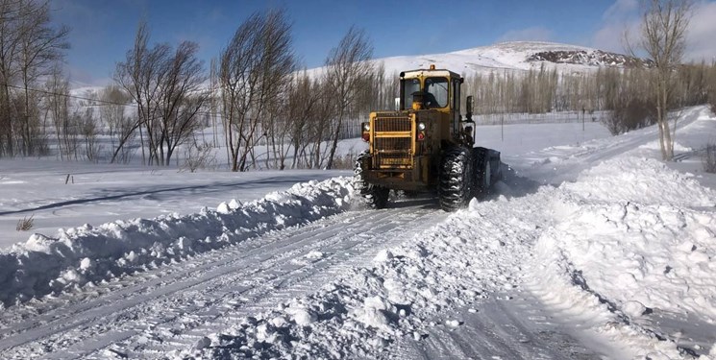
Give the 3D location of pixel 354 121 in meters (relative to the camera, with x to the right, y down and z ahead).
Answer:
(-0.24, -3.66, 33.66)

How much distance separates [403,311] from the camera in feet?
16.7

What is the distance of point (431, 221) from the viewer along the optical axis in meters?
10.4

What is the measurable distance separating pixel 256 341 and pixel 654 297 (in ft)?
13.3

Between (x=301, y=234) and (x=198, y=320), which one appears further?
(x=301, y=234)

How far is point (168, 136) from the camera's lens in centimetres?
3291

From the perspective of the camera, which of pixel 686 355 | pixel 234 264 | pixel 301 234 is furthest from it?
pixel 301 234

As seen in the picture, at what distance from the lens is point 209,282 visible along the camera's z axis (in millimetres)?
6133

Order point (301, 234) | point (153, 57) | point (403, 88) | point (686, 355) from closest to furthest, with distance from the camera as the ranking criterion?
point (686, 355) → point (301, 234) → point (403, 88) → point (153, 57)

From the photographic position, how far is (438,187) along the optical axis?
11516 millimetres

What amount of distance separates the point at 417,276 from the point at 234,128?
71.1 ft

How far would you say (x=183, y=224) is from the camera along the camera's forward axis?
830 centimetres

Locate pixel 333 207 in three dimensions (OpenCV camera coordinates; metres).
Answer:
(-0.54, 0.62, 12.05)

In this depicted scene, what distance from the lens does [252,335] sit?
175 inches

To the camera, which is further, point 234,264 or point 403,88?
point 403,88

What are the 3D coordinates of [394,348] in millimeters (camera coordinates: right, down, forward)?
(294, 1361, 4344)

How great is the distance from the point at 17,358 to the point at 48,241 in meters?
2.82

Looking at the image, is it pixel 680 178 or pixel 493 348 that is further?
pixel 680 178

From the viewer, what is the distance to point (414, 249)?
7371 mm

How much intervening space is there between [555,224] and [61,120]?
135 ft

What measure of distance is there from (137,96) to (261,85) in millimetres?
12145

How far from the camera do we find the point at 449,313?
5199 millimetres

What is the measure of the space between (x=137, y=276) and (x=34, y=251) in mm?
1191
